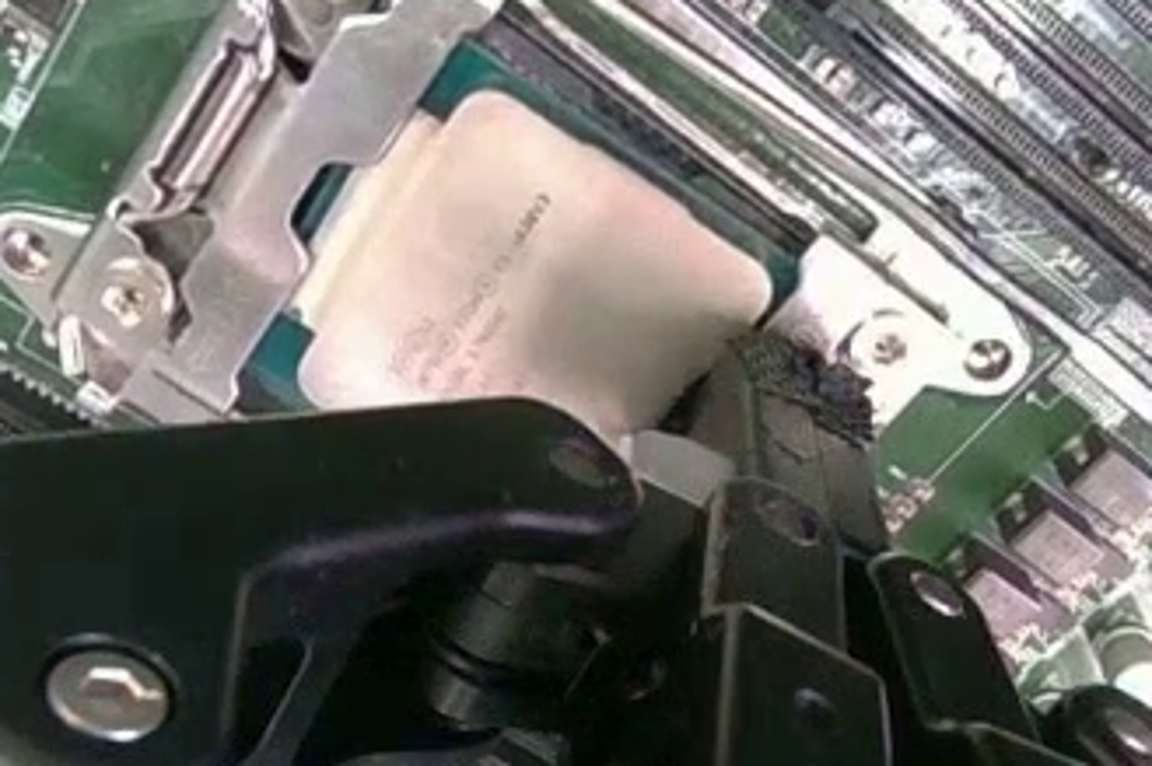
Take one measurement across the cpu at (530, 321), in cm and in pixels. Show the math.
True span ≈ 3.9 cm
Endpoints: (367, 222), (666, 403)
Span in the image = √((666 - 367)² + (403 - 222)²) = 350 px
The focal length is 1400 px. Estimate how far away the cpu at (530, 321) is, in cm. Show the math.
Depth = focal length · true span / span in the image = 1400 · 3.9 / 350 = 15.6 cm
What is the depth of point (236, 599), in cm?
7.9
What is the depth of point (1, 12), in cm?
14.2
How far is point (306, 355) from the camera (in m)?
0.154
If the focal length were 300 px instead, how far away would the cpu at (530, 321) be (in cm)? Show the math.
Depth = focal length · true span / span in the image = 300 · 3.9 / 350 = 3.3 cm
